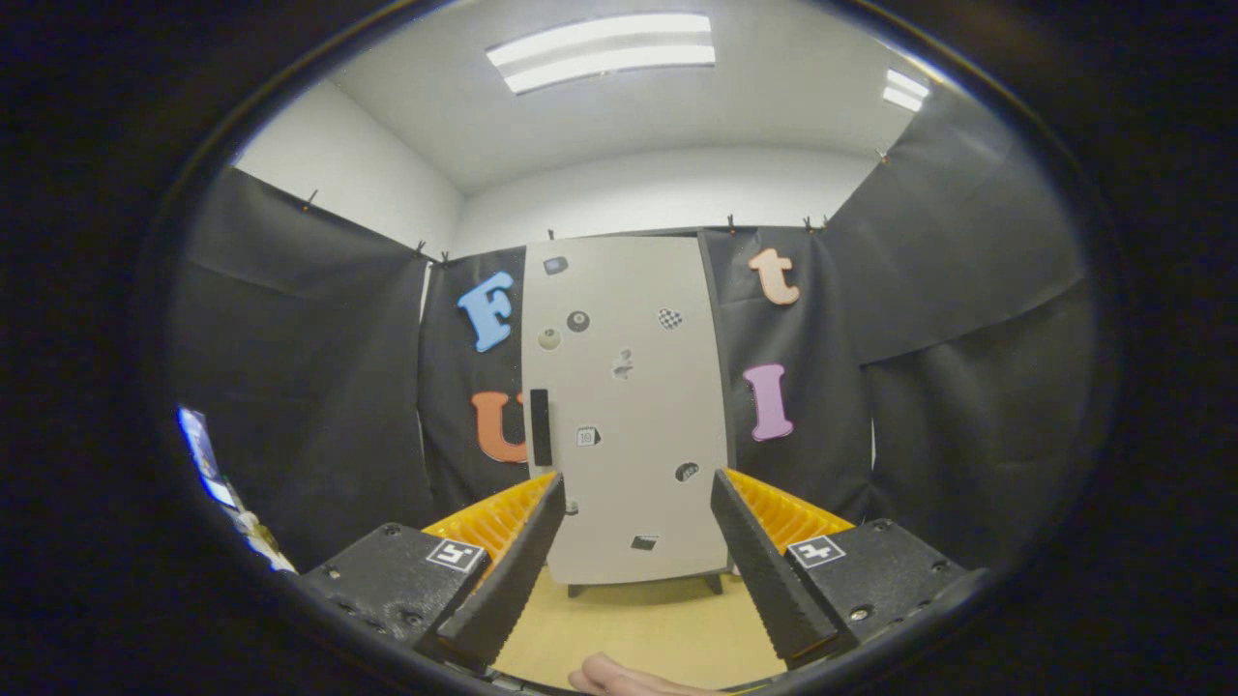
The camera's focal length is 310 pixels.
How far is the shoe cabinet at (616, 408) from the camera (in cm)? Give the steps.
Actual size ≈ 33.2 cm
Endpoints: (548, 416), (723, 398)
Size in the image = √((723 - 548)² + (416 - 398)²) = 176 px
Depth = focal length · actual size / size in the image = 310 · 33.2 / 176 = 58.5 cm
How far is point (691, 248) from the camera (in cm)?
63.3
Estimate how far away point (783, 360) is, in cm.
102.6
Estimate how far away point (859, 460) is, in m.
0.856
